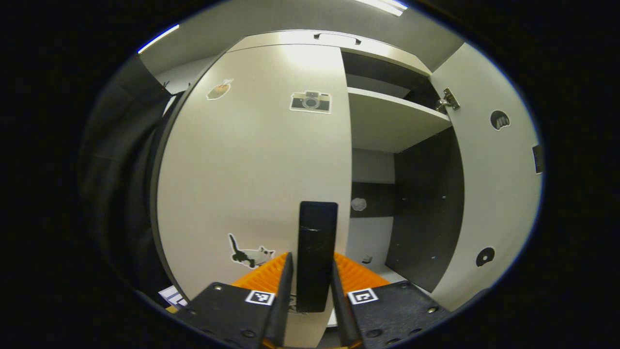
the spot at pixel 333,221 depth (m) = 0.126
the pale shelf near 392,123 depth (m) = 0.272
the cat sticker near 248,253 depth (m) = 0.144
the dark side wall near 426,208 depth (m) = 0.292
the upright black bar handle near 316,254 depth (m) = 0.121
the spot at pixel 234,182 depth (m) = 0.155
